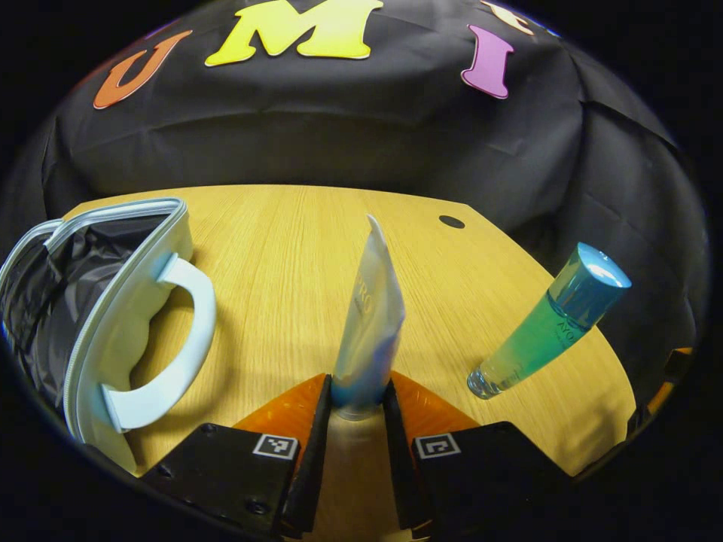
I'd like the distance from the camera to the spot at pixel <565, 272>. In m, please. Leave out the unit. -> 0.089
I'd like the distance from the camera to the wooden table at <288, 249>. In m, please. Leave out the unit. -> 0.271
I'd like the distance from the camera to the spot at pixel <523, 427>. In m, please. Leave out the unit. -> 0.119
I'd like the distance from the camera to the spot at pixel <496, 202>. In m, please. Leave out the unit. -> 0.584
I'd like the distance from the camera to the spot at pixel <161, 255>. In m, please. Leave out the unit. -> 0.143
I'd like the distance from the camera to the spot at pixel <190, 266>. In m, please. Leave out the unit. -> 0.157
